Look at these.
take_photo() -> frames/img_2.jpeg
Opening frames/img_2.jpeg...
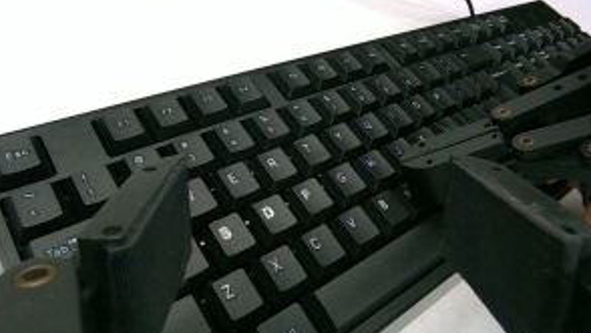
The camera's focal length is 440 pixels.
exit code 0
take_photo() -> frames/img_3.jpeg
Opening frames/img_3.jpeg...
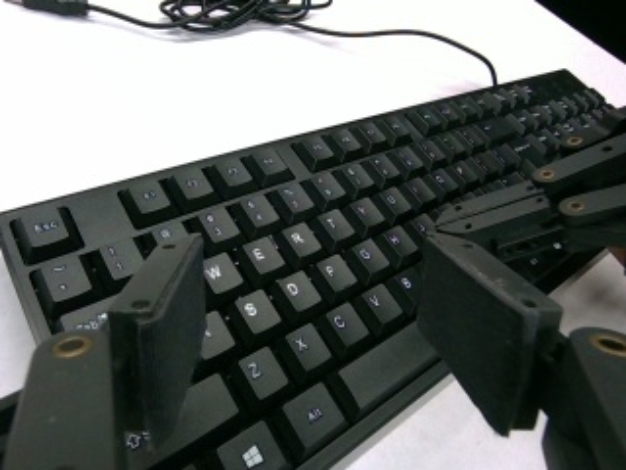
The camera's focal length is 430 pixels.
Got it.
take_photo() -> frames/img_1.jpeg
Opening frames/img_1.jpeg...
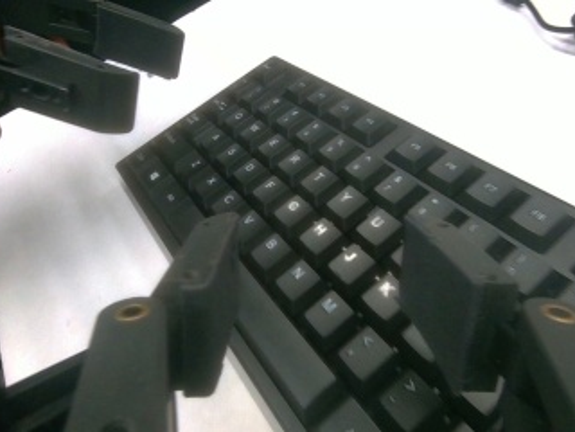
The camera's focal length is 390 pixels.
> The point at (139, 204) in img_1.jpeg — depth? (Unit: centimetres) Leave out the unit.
21.3
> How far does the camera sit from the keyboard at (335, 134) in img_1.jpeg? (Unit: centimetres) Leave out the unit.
19.8
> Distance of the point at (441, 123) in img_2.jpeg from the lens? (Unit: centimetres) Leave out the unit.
22.8
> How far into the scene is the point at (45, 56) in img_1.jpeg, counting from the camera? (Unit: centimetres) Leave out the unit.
12.3
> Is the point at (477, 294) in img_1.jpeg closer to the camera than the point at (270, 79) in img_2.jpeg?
yes
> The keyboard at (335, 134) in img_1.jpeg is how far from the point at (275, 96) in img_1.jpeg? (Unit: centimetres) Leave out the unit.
5.5
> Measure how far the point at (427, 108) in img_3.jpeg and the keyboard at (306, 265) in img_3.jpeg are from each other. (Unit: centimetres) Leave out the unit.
14.5
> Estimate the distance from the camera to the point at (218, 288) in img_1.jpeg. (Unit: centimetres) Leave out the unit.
7.8
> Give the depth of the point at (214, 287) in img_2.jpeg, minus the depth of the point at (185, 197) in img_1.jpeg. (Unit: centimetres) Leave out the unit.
-5.8
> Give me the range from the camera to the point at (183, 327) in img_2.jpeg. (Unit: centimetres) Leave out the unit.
13.2
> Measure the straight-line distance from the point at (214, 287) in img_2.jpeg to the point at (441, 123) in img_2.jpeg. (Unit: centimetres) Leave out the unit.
14.7
